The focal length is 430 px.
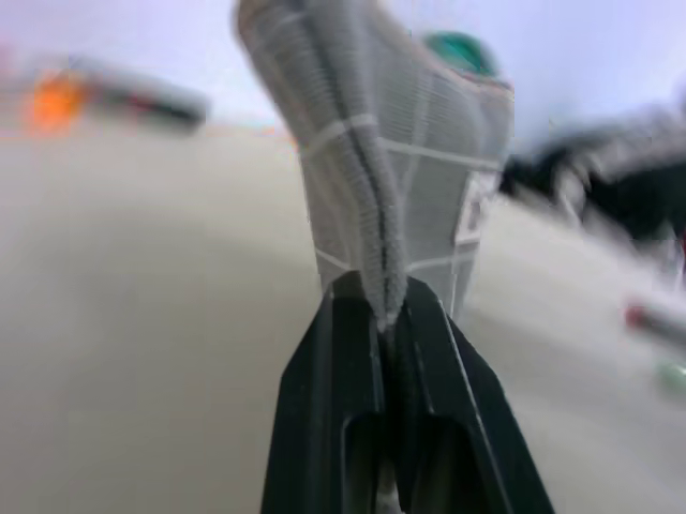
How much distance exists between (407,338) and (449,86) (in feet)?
0.265

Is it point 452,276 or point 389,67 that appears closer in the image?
point 389,67

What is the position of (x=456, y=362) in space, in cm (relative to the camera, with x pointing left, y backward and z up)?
(-1.7, -6.4, -1.5)

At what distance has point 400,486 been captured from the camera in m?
0.066

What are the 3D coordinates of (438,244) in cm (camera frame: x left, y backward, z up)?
(-3.1, -13.6, 0.6)

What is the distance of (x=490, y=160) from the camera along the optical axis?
0.144 m

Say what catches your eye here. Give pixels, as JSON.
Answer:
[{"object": "pouch", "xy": [397, 161]}]

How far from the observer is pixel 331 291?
0.235 feet

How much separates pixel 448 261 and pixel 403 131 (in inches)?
2.11

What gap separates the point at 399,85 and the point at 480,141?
0.163ft

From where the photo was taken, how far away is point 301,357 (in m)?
0.064

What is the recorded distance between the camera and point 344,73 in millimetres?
69

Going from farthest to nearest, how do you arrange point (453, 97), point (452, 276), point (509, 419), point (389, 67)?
point (452, 276) > point (453, 97) > point (389, 67) > point (509, 419)

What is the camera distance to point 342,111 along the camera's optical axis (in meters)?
0.069

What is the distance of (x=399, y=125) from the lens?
0.104 m

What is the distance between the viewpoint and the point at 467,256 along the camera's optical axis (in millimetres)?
153
